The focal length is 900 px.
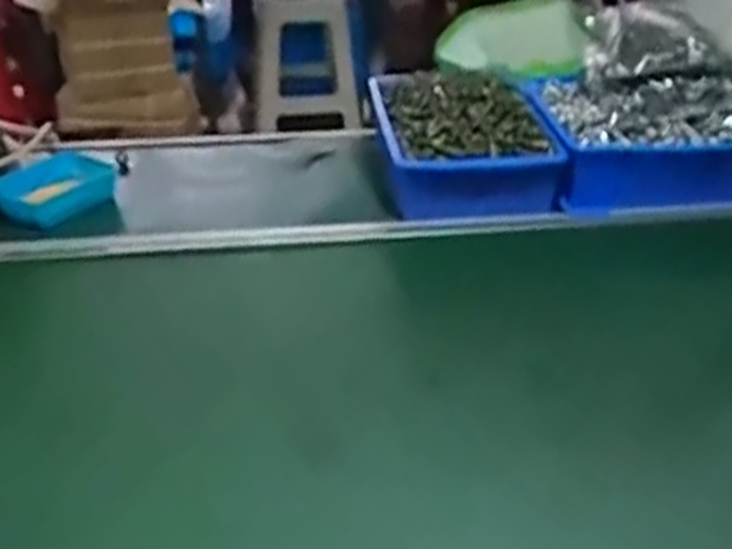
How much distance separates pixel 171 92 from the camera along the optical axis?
2.807 meters

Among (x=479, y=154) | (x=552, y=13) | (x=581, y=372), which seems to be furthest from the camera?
(x=552, y=13)

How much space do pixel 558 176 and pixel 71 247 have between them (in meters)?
0.607

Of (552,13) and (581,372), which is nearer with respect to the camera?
(581,372)

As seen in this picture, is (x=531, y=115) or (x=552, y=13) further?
(x=552, y=13)

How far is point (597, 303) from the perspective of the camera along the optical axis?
1364 millimetres

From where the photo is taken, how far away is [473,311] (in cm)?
140.8

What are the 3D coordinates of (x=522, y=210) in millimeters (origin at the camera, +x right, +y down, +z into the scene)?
(207, -84, 1180)

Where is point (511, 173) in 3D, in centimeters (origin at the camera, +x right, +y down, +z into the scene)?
(18.0, -12.6, 111.1)

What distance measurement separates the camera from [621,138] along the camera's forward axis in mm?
1146

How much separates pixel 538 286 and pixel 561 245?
0.113 m

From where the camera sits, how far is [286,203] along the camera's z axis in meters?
1.246

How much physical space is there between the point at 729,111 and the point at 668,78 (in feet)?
0.298

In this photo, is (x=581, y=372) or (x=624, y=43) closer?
(x=624, y=43)

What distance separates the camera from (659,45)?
1111mm

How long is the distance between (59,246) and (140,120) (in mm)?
1797

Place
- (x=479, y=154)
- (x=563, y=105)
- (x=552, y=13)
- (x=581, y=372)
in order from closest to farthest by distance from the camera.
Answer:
(x=479, y=154), (x=563, y=105), (x=581, y=372), (x=552, y=13)

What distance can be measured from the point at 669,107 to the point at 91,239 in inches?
29.01

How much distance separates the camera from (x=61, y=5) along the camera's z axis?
257.8cm

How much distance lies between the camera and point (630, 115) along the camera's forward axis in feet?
3.664

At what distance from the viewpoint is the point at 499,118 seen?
44.88 inches

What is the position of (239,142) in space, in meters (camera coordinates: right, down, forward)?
(-0.197, -0.205, 1.415)

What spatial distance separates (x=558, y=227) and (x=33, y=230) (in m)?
0.671
